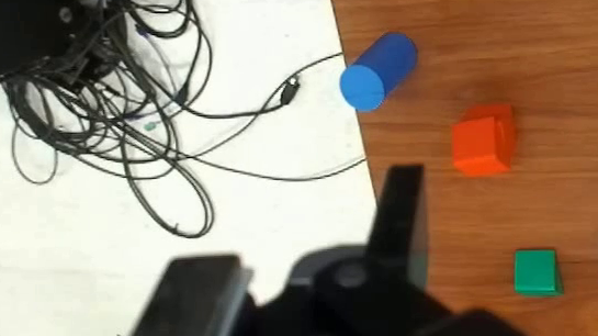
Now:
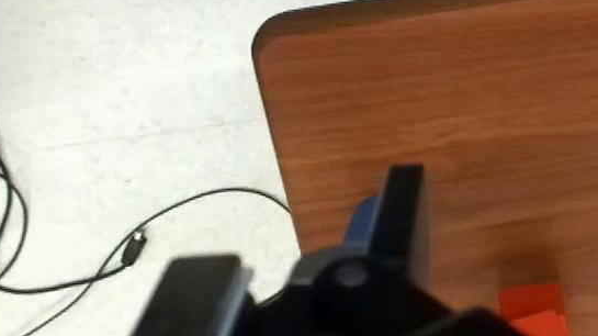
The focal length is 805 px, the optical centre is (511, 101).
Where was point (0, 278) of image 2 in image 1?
[191, 103]
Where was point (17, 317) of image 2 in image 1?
[202, 136]
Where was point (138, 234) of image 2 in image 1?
[293, 80]
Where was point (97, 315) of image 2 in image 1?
[259, 141]
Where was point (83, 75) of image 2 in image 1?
out of view
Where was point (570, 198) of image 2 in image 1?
[519, 46]
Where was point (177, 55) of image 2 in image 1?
out of view
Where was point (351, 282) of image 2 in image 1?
on the gripper
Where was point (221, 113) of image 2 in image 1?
out of view
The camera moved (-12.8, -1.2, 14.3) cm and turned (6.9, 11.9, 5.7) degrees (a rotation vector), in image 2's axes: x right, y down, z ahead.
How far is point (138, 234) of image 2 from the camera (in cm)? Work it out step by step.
Same point in image 1: (293, 80)
Lens distortion: small
Without the rotation = (293, 80) rotated by (-6.9, -11.9, -5.7) degrees = (102, 212)
Disparity in x = 102 - 138 = -36 px
Pixels from centre = 102 - 511 = -409 px
Depth = (focal length * move right - pixels from centre * move ahead) / disparity = (805 * (-12.8) - (-409) * 14.3) / (-36) = (-10304 - (-5848.7)) / (-36) = -4455.3 / (-36) = 123.8 cm
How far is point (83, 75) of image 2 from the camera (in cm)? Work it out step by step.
Same point in image 1: out of view, so can't triangulate
Depth by eye ≈ 113.9 cm
